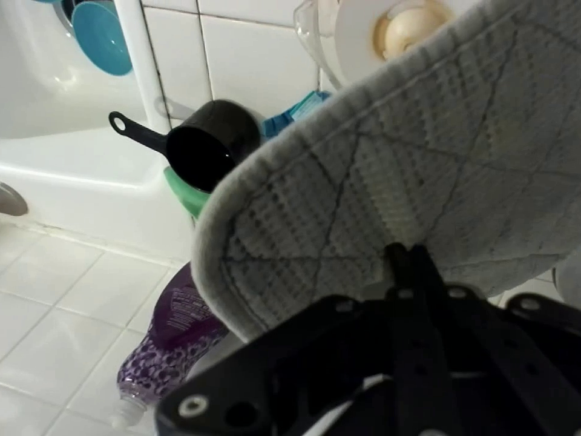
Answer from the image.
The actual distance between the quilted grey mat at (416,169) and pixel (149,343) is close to 439 millimeters.
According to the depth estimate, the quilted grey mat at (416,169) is 140 millimeters from the camera.
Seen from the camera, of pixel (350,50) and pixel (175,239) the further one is pixel (175,239).
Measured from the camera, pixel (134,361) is 492 millimeters away.
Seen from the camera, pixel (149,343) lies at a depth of 503 millimeters.
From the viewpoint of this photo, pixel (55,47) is 748 millimeters away.
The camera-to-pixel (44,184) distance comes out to 622 millimeters.
